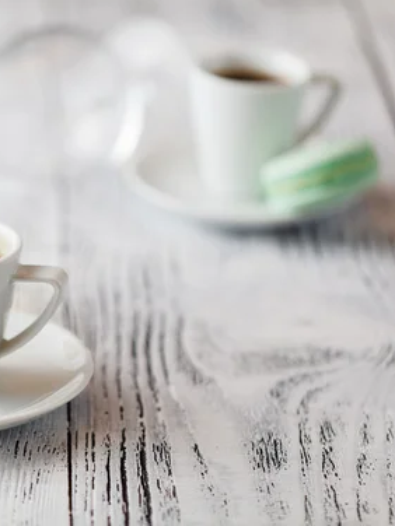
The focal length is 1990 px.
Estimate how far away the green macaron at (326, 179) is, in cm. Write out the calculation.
Edge pixels: (261, 186), (378, 159)
Physical span ≈ 6.6 cm
Span in pixels = √((378 - 261)² + (186 - 159)²) = 120 px
Depth = focal length · physical span / span in pixels = 1990 · 6.6 / 120 = 109.5 cm
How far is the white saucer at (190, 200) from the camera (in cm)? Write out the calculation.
Edge pixels: (126, 163), (331, 215)
Physical span ≈ 12.1 cm
Span in pixels = √((331 - 126)² + (215 - 163)²) = 211 px
Depth = focal length · physical span / span in pixels = 1990 · 12.1 / 211 = 114.1 cm
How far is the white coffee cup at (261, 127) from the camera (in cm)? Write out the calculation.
Edge pixels: (254, 48), (254, 200)
Physical span ≈ 8.7 cm
Span in pixels = 200 - 48 = 152 px
Depth = focal length · physical span / span in pixels = 1990 · 8.7 / 152 = 113.9 cm
